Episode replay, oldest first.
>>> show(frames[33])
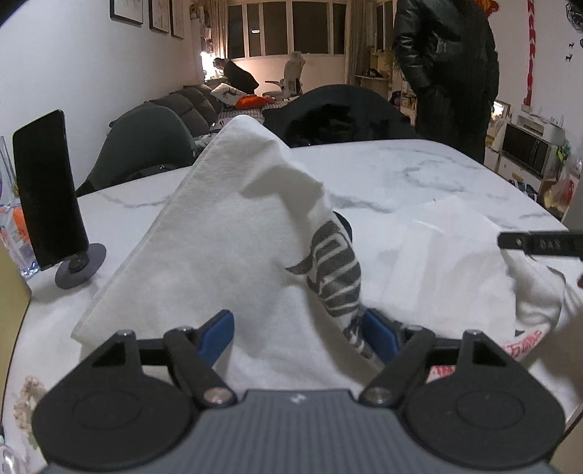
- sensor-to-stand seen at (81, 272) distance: 26 centimeters
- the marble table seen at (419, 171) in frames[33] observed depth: 43 centimeters
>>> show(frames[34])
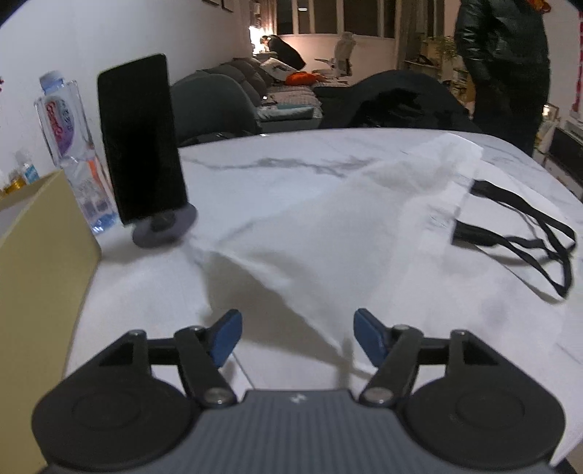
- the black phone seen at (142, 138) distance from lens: 21 centimeters
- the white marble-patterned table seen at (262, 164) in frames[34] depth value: 40 centimeters
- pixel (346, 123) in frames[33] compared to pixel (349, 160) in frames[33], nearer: pixel (349, 160) in frames[33]
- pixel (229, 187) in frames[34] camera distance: 35 centimeters
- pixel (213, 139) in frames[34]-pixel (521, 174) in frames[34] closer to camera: pixel (521, 174) in frames[34]
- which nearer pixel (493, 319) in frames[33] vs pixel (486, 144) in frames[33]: pixel (493, 319) in frames[33]
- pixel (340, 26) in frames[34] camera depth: 359 centimeters
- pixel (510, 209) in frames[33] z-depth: 34 centimeters
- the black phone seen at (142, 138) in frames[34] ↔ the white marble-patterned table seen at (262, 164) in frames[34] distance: 21 centimeters
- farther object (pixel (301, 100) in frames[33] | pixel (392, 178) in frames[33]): pixel (301, 100) in frames[33]
